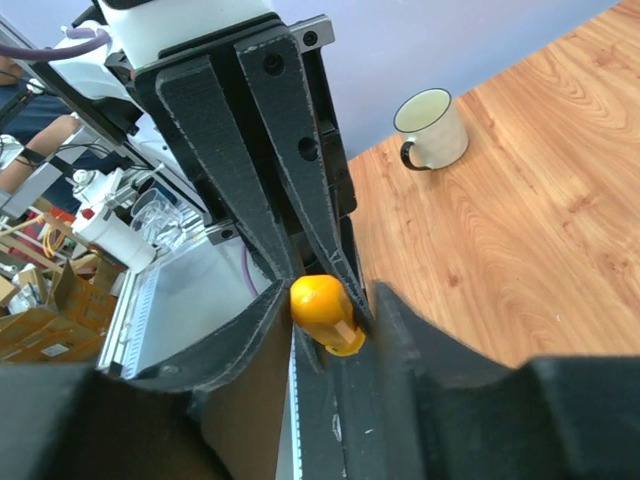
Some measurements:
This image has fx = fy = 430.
Query: Would a gripper entering from the right border of the photo reach the cream mug sooner than one entering from the left border?
Result: yes
Query: Placing a thin print of this photo face up on a lightbox and looking down, which side would the cream mug appear on: left or right?
Result: right
